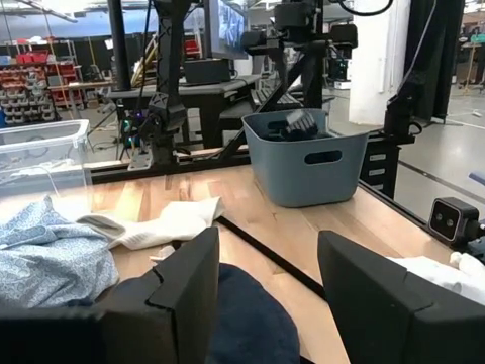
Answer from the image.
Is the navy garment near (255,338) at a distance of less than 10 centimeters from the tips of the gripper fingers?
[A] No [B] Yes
A

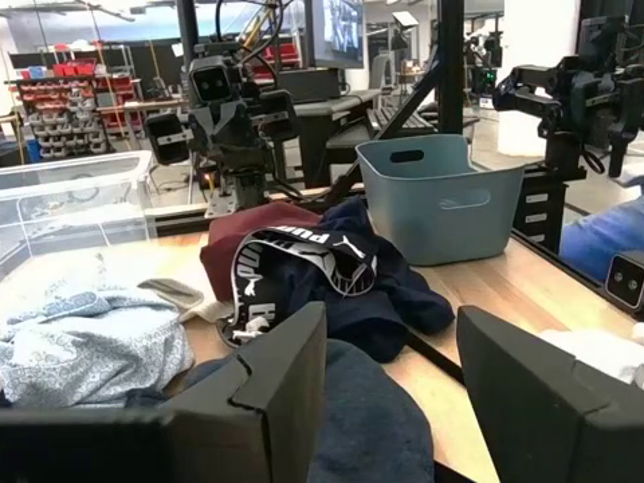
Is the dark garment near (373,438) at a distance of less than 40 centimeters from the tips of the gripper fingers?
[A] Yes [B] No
A

